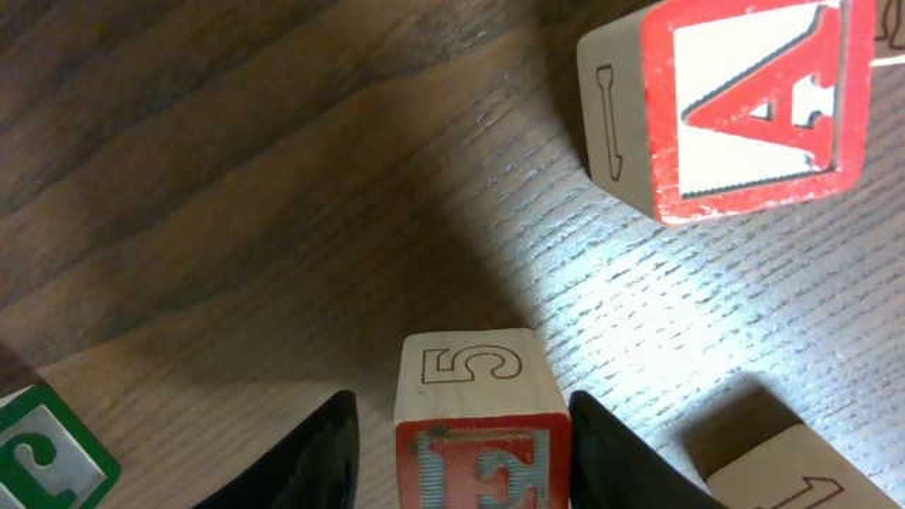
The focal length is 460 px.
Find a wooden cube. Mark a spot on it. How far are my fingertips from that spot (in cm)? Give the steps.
Where the fingertips would meet: pixel (451, 417), depth ≈ 9.5 cm
Wooden cube: pixel (482, 412), depth ≈ 7.8 cm
Forward = object depth − fingertip depth = 7.8 − 9.5 = -1.7 cm
Right of the fingertips ≈ 0.6 cm
Down from the fingertips ≈ -0.7 cm
Total distance = √(forward² + right² + down²) = √((-1.7)² + 0.6² + (-0.7)²) = 1.9 cm
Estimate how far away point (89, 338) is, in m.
0.102
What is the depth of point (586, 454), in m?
0.069
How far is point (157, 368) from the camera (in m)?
0.105
